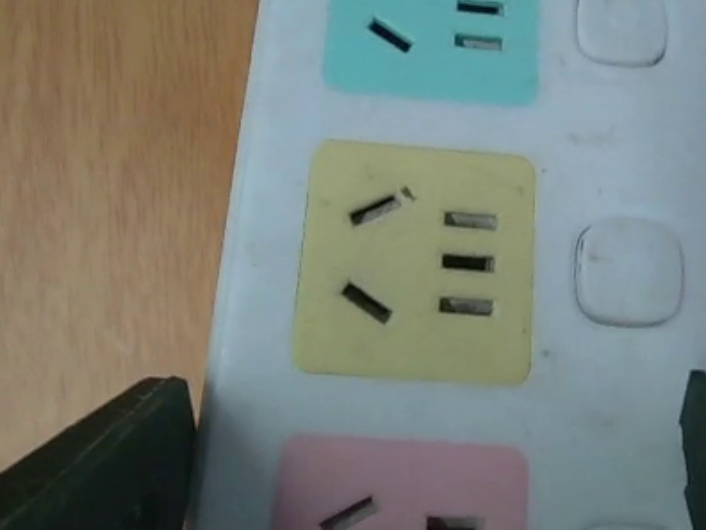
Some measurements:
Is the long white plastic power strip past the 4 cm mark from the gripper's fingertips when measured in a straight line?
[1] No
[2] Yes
1
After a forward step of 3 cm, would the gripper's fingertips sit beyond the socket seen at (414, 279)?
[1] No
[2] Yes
2
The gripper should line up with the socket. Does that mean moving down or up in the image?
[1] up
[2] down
1
